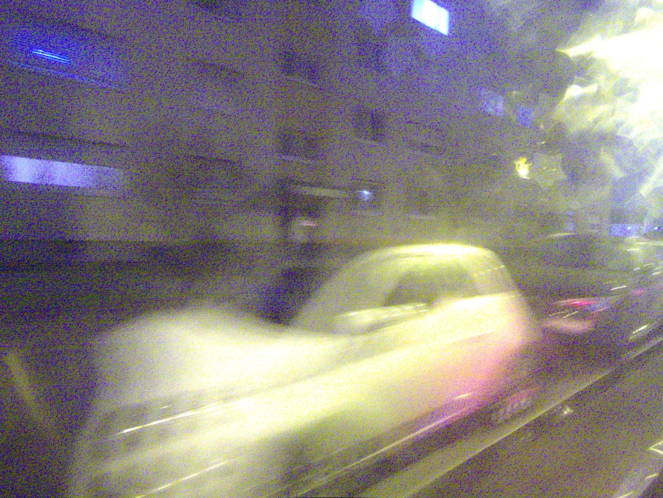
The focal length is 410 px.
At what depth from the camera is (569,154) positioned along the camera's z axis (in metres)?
26.6

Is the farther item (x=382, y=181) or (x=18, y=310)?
(x=382, y=181)

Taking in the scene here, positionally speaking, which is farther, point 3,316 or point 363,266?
point 3,316

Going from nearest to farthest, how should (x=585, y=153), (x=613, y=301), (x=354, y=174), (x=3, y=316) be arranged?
(x=613, y=301) → (x=3, y=316) → (x=354, y=174) → (x=585, y=153)

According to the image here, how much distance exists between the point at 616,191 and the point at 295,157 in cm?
2820

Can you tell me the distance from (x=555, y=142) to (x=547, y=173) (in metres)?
2.25

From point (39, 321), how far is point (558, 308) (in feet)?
22.4

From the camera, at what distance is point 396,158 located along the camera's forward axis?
17.4m

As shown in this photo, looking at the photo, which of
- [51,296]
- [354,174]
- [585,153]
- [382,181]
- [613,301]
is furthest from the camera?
[585,153]

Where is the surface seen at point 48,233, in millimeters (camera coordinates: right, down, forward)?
(-7065, -381, 10297)

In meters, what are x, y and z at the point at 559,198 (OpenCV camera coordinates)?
(14.60, -3.07, 26.24)

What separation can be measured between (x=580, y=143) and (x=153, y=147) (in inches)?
1077

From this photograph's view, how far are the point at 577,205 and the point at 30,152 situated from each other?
29.7 meters

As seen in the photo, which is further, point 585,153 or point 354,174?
point 585,153

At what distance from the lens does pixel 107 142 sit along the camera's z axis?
36.3 feet

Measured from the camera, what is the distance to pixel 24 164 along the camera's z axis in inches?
407

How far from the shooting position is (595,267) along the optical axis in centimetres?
549

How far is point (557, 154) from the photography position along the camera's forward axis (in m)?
26.2

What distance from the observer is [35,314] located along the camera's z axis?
5946 millimetres

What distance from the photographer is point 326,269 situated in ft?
9.81

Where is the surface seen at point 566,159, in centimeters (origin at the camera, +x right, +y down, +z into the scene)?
(1515, -553, 2639)

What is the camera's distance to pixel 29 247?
10.1 metres

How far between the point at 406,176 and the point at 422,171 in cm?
110
